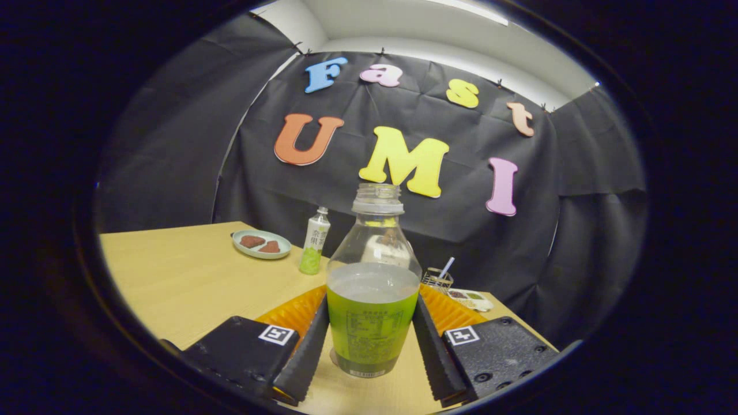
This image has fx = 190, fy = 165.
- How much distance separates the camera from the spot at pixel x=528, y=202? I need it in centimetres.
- 68.0 centimetres from the camera.
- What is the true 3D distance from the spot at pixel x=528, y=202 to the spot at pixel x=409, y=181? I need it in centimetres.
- Somewhere around 63.5 centimetres.
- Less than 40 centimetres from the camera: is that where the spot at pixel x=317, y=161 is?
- no
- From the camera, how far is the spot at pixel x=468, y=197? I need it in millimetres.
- I'd estimate 724 millimetres.
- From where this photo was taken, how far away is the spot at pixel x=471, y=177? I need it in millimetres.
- Around 731 millimetres.
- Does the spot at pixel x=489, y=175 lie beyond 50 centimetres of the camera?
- yes
